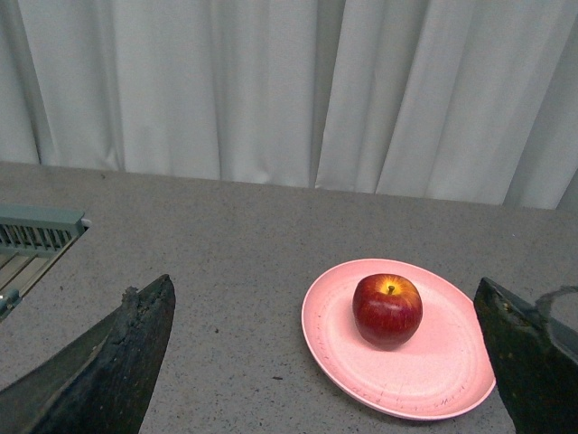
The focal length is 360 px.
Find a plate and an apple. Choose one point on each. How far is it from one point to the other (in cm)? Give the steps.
Plate: at (438, 375), depth: about 39.4 cm
Apple: at (388, 309), depth: about 38.3 cm
Difference across the image: about 9.6 cm
Depth difference = 39.4 - 38.3 = 1.1 cm
Straight-line distance = sqrt(difference across the image^2 + depth difference^2) = sqrt(9.6^2 + 1.1^2) = 9.7 cm
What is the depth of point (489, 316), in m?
0.093
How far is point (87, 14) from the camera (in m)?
0.621
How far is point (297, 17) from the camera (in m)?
0.583
